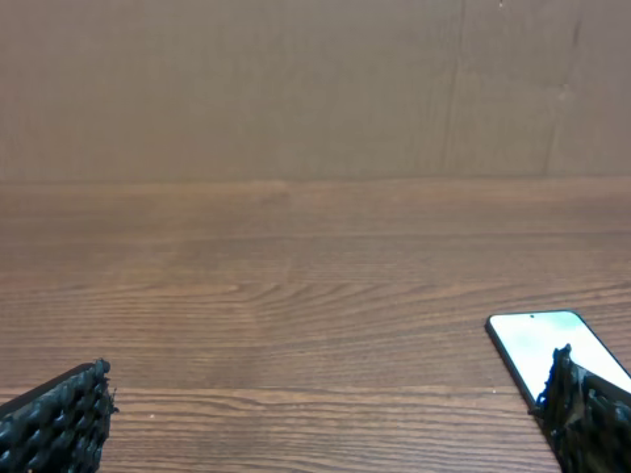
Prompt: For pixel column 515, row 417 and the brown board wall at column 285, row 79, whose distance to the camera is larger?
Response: Looks like the brown board wall at column 285, row 79.

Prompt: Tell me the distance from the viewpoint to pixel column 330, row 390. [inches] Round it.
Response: I'd say 12 inches.

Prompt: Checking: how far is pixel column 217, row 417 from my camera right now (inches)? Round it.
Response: Somewhere near 11 inches.

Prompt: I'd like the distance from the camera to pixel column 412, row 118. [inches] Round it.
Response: Roughly 23 inches from the viewpoint.

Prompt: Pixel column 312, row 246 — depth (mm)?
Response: About 464 millimeters.

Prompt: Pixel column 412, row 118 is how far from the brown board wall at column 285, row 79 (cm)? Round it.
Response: Looks like 18 centimeters.

